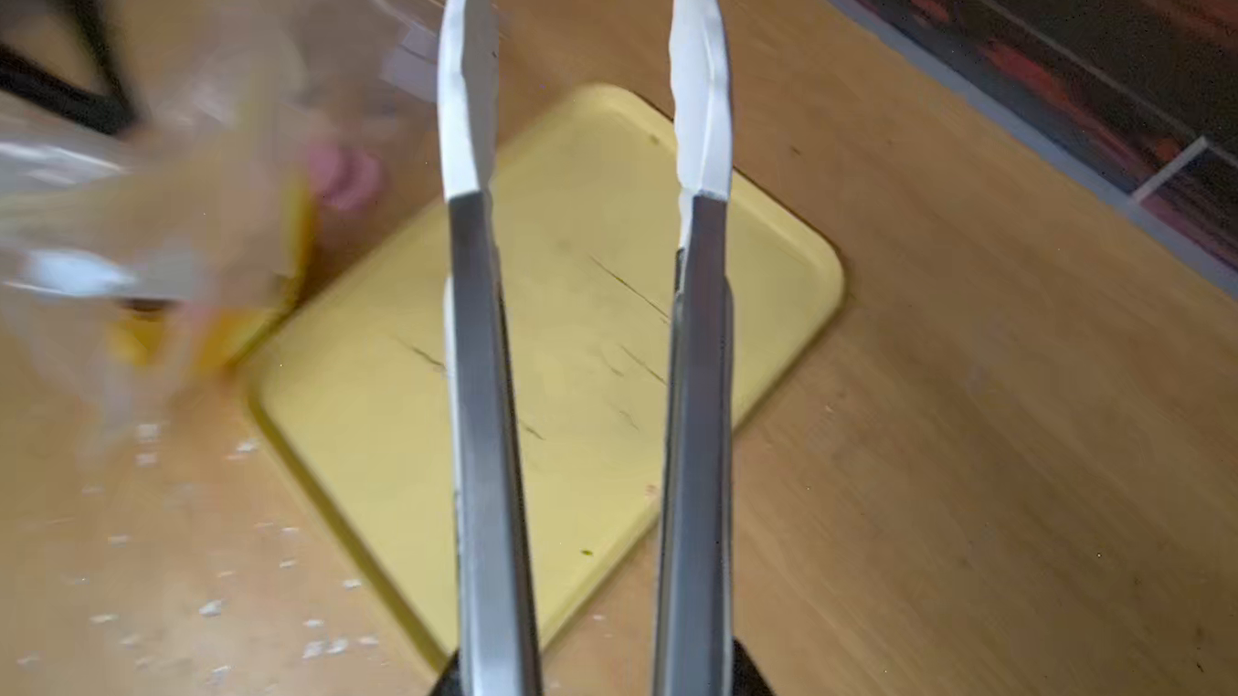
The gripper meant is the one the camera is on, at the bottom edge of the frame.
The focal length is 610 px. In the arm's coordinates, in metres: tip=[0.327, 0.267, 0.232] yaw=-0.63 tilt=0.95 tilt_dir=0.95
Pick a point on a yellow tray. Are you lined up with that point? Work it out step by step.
Yellow tray: at (349, 399)
Where the gripper would land, going straight down: (588, 672)
Error right in the image ≈ -0.136 m
Error up in the image ≈ 0.126 m
Image right, in the arm's axes = (cos(yaw), sin(yaw)) = (cos(-0.63), sin(-0.63)) = (0.808, -0.589)
Image up, in the arm's axes = (-sin(yaw), cos(yaw)) = (0.589, 0.808)
Move = error right × image right + error up × image up = -0.136 × (0.808, -0.589) + 0.126 × (0.589, 0.808) = (-0.036, 0.182) m
New position = tip + move = (0.327, 0.267) + (-0.036, 0.182) = (0.291, 0.449) m
Distance to move = √((-0.036)² + 0.182²) = 0.186 m
Lined up (within 0.02 m)? 0.186 ≥ 0.02, so no
